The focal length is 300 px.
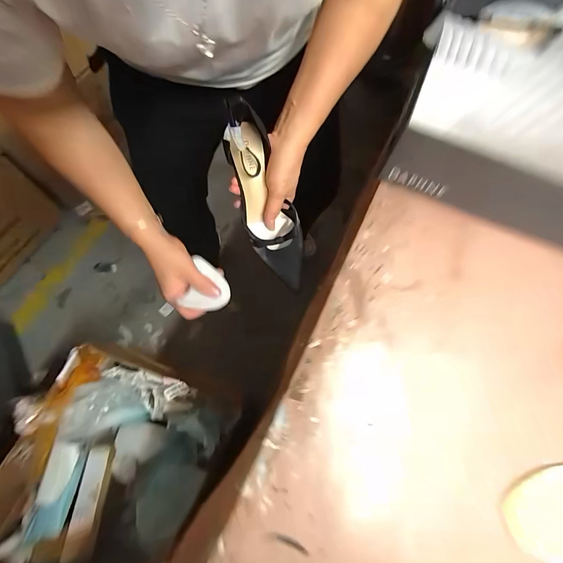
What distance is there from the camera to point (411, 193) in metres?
0.391

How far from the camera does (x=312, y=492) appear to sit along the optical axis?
0.934 feet

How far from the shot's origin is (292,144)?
0.382 metres

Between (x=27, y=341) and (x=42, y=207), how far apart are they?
44.2 cm

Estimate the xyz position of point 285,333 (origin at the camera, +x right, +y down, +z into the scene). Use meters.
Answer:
(0.016, 0.169, 0.972)

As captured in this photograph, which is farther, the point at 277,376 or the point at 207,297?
the point at 277,376

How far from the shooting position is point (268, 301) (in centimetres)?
100.2

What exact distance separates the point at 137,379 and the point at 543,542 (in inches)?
23.47

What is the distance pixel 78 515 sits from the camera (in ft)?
1.776

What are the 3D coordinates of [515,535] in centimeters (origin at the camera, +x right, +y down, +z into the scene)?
(21.7, 23.4, 27.6)

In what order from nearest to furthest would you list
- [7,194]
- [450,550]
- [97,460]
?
[450,550] → [97,460] → [7,194]

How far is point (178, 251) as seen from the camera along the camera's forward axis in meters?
0.417

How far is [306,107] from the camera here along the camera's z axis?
1.186 ft

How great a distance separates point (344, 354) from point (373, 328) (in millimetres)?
46

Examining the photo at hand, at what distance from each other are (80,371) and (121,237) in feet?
2.099

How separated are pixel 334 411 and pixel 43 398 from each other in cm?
50.8

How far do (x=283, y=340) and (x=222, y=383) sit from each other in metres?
0.227

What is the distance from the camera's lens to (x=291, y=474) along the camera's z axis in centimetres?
28.4

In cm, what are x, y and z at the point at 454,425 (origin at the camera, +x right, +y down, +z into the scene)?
(18.6, 15.4, 31.8)

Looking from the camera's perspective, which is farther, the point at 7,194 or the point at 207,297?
the point at 7,194

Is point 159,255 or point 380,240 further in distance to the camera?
point 159,255

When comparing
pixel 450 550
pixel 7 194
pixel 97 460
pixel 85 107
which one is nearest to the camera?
pixel 450 550

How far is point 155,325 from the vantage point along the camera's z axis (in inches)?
39.10
